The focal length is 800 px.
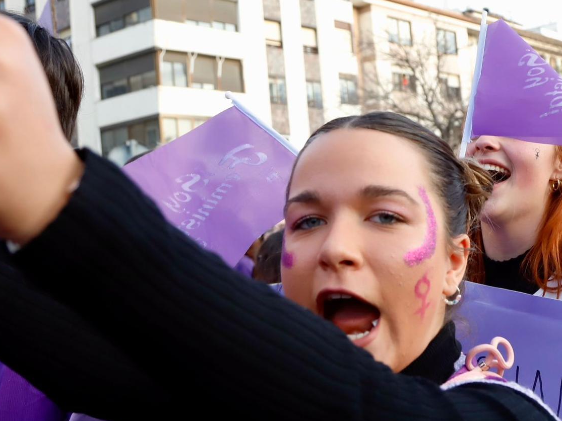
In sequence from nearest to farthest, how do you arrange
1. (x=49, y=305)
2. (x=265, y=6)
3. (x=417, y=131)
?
(x=49, y=305)
(x=417, y=131)
(x=265, y=6)

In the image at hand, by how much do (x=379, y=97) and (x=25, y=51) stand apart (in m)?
29.1

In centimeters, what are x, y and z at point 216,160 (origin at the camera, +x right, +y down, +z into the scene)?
(-20, -16, 254)

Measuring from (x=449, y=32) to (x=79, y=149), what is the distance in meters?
45.4

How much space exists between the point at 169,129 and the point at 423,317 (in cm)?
2914

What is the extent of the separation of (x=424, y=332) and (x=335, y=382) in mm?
619

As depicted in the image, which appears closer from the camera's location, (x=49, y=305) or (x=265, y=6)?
(x=49, y=305)

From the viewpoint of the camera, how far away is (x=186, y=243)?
0.81m

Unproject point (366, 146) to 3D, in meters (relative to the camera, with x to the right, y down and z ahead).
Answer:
(0.16, -0.12, 1.48)

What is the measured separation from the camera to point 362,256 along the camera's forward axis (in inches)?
54.5

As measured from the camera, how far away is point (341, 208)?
141cm

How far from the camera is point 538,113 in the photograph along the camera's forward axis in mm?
2622

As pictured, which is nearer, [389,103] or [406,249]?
[406,249]

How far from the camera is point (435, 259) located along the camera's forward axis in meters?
1.48

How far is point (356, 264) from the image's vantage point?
1.38 meters

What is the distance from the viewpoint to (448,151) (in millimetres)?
1687

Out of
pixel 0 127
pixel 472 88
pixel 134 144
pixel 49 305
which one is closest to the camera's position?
pixel 0 127

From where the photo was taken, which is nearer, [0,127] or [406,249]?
[0,127]

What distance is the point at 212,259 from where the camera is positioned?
84cm

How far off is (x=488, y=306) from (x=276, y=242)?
2.09 metres

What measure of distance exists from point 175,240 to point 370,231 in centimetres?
66

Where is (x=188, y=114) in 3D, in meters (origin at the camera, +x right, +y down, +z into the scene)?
(-3.56, -3.68, 30.73)

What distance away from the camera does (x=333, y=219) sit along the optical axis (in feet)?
4.66
